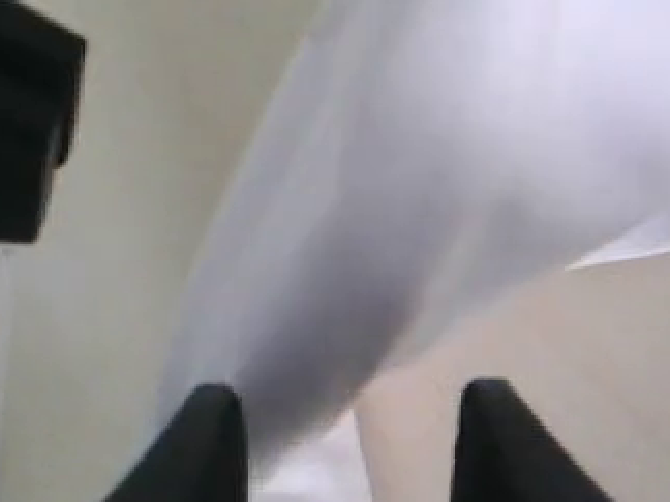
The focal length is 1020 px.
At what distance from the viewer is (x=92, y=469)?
0.341m

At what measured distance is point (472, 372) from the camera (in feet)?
0.724

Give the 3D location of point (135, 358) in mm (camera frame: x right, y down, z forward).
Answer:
(-63, 34, 325)

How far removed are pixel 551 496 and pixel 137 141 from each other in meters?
0.266

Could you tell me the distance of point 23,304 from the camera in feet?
1.277

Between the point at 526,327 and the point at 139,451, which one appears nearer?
the point at 526,327

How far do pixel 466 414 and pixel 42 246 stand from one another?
0.300m

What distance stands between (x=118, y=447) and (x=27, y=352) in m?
0.075

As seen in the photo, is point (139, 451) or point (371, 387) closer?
point (371, 387)

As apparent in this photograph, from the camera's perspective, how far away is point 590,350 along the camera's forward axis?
0.199 m

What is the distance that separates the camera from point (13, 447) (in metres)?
0.385

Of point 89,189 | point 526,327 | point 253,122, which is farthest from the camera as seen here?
point 89,189

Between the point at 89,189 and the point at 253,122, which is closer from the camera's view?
the point at 253,122

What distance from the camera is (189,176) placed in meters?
0.311

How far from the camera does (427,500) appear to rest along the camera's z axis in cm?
22.8

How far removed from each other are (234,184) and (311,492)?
82mm

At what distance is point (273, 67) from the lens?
0.928ft

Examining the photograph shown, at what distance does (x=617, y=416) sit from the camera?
19.4cm

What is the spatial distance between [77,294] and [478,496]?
276mm

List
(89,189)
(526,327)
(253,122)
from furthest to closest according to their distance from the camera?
(89,189) → (253,122) → (526,327)

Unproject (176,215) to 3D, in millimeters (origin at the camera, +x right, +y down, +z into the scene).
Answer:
(-49, -11, 314)

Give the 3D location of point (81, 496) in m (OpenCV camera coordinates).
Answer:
(-0.083, 0.081, 0.344)

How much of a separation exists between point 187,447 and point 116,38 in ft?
0.902
